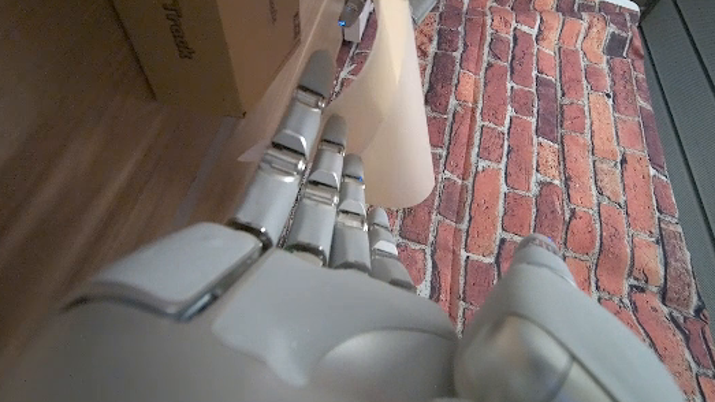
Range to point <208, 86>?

22.7 cm from the camera.

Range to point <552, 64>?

75.8 cm from the camera.

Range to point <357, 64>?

77.1 cm from the camera.

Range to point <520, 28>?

80.0 cm from the camera.

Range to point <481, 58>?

75.3 cm from the camera.

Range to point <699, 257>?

116.2 cm from the camera.

